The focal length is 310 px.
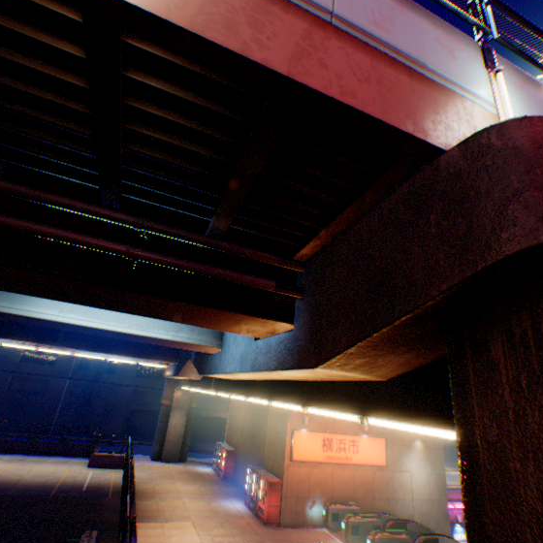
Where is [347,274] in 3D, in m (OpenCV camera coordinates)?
(1.14, 0.06, 4.74)

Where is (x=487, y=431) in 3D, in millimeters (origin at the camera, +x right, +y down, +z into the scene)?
(2012, 1497, 3006)

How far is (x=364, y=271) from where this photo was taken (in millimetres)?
4383

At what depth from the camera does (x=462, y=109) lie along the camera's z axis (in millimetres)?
4085

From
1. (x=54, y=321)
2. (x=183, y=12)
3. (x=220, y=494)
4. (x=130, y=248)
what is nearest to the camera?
(x=183, y=12)

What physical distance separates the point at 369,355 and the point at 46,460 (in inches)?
1131

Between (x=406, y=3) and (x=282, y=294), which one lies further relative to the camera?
(x=282, y=294)

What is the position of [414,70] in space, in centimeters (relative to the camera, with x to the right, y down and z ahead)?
(177, -250, 390)

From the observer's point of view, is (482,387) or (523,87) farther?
(523,87)

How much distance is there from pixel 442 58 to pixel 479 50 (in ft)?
3.68

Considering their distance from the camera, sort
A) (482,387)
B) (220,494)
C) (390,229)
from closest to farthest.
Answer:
(482,387)
(390,229)
(220,494)

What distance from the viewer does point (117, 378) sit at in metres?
36.8

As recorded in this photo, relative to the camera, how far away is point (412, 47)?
400 centimetres

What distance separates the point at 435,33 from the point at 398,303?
12.7 ft

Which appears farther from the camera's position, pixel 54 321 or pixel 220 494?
pixel 220 494

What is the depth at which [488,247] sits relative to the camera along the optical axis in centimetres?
284

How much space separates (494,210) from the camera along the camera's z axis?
2.89 metres

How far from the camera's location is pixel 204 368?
41.1ft

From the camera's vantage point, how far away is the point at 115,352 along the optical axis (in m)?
19.1

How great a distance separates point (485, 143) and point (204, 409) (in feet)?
141

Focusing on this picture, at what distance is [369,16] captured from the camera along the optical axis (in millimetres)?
3826

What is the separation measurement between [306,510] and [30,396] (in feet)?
105

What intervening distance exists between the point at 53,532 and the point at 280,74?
18655 mm
